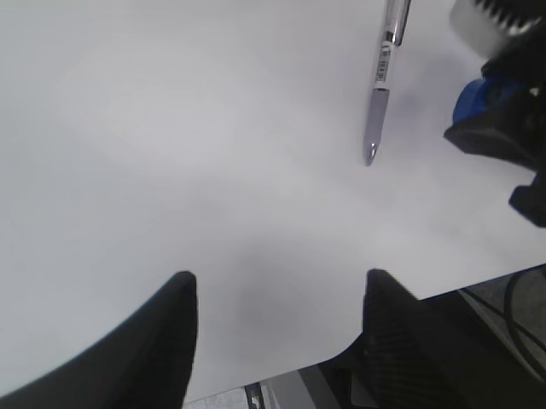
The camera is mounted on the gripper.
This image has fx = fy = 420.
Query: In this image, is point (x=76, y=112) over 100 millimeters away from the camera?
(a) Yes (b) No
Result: a
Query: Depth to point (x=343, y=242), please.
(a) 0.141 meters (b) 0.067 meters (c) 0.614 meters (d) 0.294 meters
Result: d
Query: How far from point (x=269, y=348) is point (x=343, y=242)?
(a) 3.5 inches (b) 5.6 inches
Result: a
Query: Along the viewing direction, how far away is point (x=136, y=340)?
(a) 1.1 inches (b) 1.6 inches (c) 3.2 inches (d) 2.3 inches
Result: c
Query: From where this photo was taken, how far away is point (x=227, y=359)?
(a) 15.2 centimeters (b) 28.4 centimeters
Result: b
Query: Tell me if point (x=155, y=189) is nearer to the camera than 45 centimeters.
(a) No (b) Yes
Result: b
